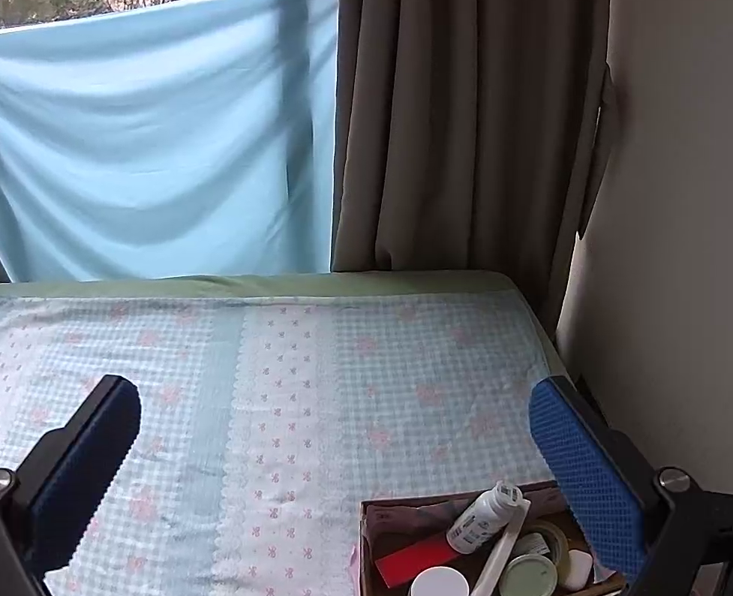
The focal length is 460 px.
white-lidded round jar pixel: x=439, y=594
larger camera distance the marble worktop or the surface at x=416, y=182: not in frame
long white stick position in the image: x=497, y=563
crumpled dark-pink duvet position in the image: can't see any crumpled dark-pink duvet
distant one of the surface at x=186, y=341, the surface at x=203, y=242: the surface at x=203, y=242
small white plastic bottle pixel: x=482, y=518
